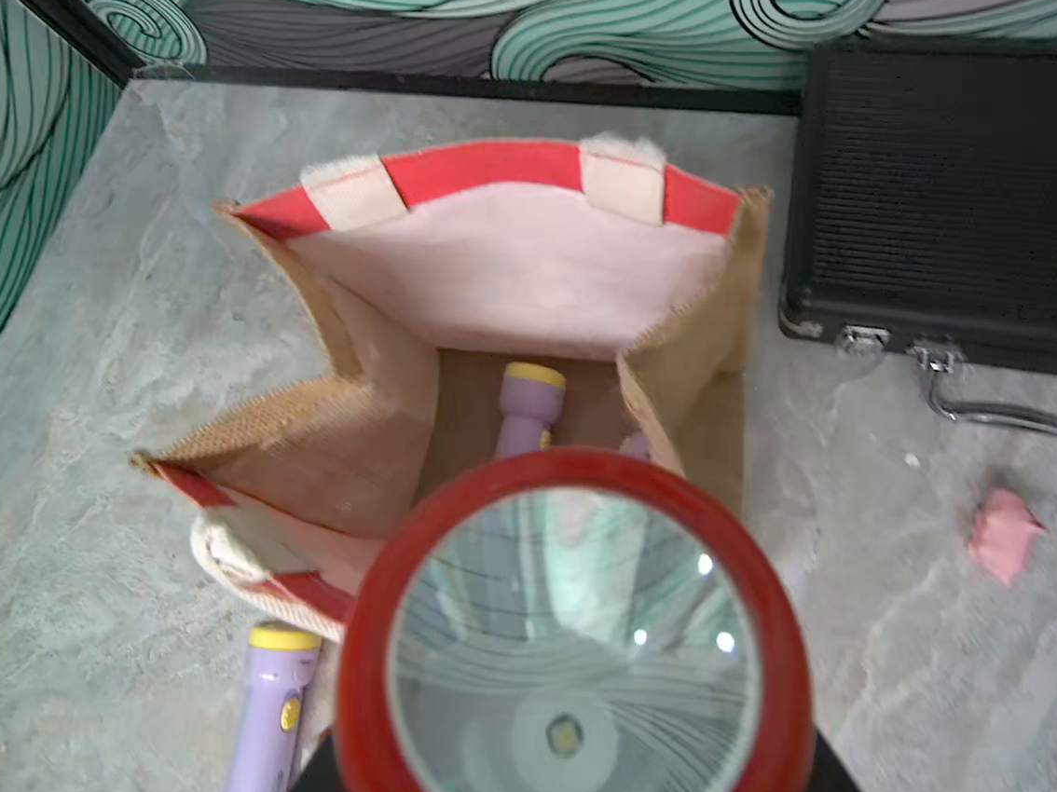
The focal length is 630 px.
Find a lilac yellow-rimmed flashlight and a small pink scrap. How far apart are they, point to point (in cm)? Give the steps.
Lilac yellow-rimmed flashlight: at (528, 401), depth ≈ 44.5 cm
Small pink scrap: at (1007, 536), depth ≈ 36.9 cm
Gap across the image ≈ 29.1 cm
Depth gap = 44.5 − 36.9 = 7.6 cm
Total distance = √(gap across the image² + depth gap²) = √(29.1² + 7.6²) = 30.1 cm
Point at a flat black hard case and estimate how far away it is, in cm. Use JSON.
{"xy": [1053, 202], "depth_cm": 40.1}
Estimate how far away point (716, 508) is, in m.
0.076
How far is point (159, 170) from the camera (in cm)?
61.6
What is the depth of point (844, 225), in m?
0.418
